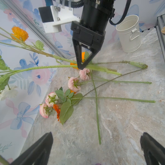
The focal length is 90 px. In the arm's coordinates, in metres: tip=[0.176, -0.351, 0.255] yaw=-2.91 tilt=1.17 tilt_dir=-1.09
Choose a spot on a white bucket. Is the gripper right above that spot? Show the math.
White bucket: at (129, 34)
Going straight down, the gripper lands at: (138, 150)
Gap right in the picture ≈ 0.081 m (as if seen from straight overhead; perspective puts the point's pixel left of the landing spot)
Gap up in the picture ≈ 0.371 m
Picture right, in the arm's axes = (cos(yaw), sin(yaw)) = (cos(-2.91), sin(-2.91)) = (-0.973, -0.230)
Picture up, in the arm's axes = (-sin(yaw), cos(yaw)) = (0.230, -0.973)
Move = gap right · picture right + gap up · picture up = 0.081 · (-0.973, -0.230) + 0.371 · (0.230, -0.973) = (0.007, -0.380) m
New position = tip + move = (0.176, -0.351) + (0.007, -0.380) = (0.183, -0.731) m
Distance to move = √(0.007² + (-0.380)²) = 0.380 m
Lined up (within 0.02 m)? 0.380 ≥ 0.02, so no
